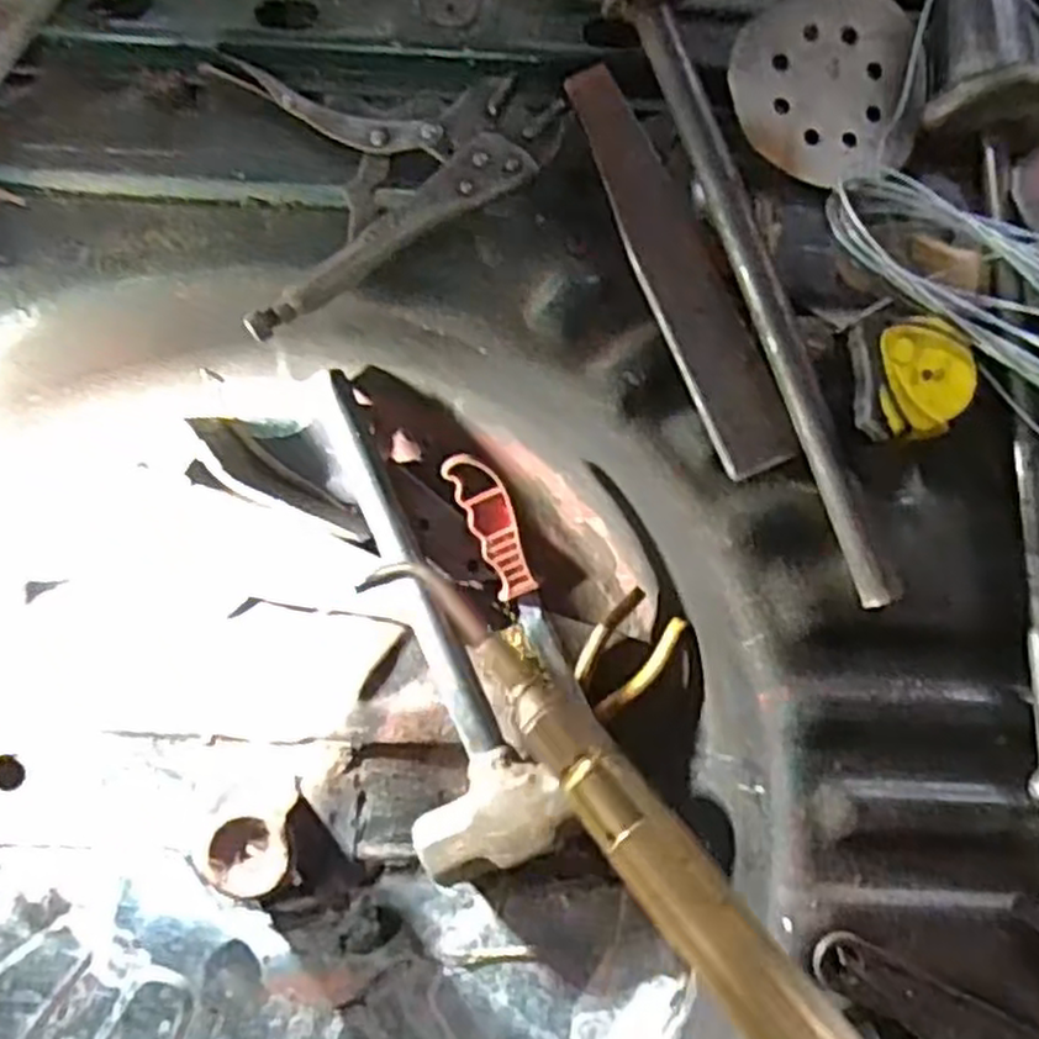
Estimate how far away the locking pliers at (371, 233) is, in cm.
52.8
